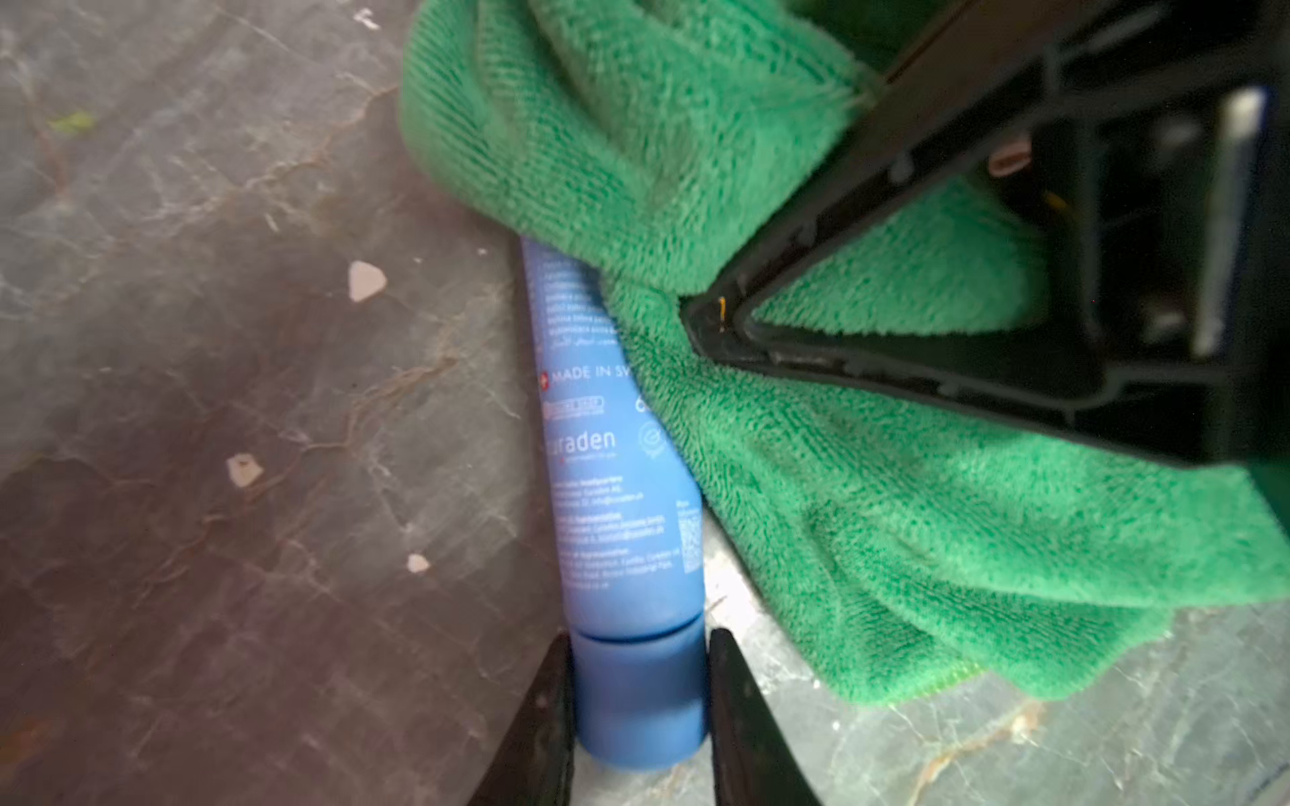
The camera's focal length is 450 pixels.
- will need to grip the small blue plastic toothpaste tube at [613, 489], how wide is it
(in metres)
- 0.029 m
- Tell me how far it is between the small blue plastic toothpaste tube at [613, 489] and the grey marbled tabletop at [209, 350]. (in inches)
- 3.9 in
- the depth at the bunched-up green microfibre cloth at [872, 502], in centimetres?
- 9.2 cm
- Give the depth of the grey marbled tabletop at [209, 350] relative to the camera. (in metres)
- 0.104 m
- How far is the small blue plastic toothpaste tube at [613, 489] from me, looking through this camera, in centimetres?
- 8.4 cm
